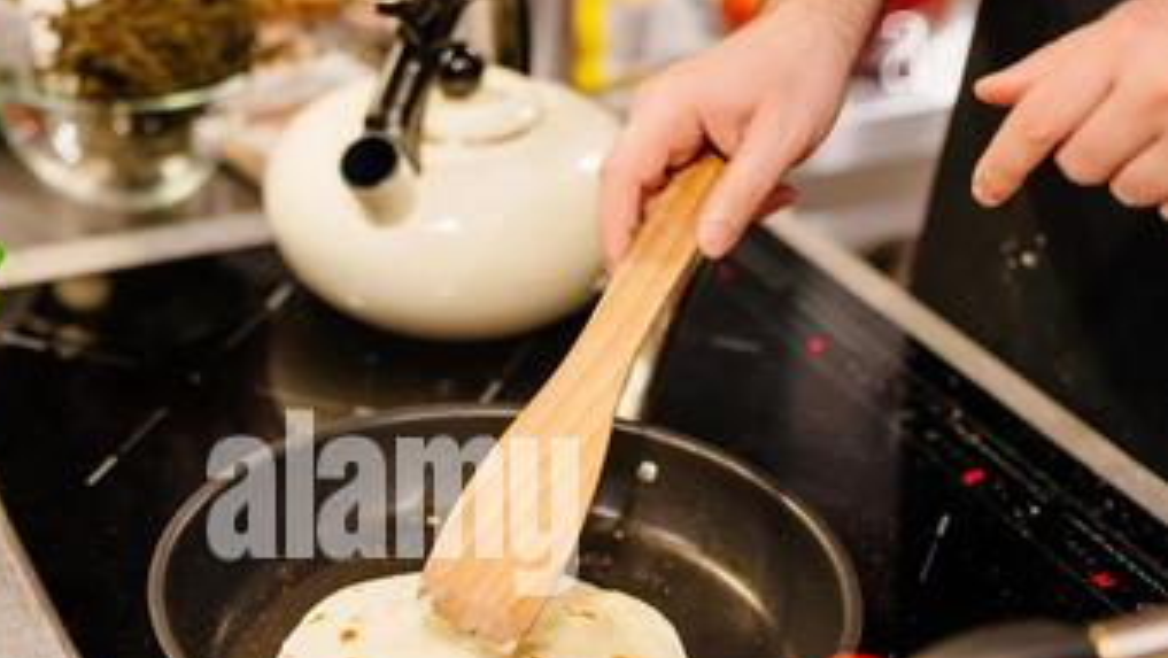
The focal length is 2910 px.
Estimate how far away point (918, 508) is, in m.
1.283
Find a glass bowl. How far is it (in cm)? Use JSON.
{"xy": [105, 139], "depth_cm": 154.3}
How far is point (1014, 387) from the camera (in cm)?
135.9
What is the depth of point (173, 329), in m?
1.445
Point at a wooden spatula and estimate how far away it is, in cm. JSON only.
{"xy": [563, 439], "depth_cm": 116.3}
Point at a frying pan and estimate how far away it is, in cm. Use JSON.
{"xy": [632, 546], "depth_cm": 125.5}
